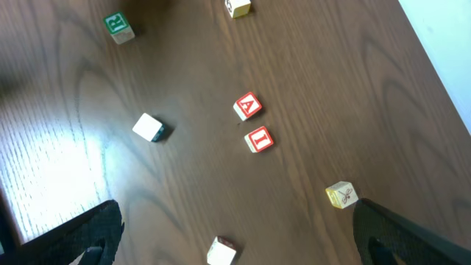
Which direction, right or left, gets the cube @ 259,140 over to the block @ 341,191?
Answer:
Right
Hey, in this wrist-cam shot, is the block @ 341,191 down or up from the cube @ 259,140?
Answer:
Down
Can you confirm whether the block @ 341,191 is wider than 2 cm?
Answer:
Yes
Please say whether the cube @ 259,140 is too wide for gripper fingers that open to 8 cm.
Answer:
No
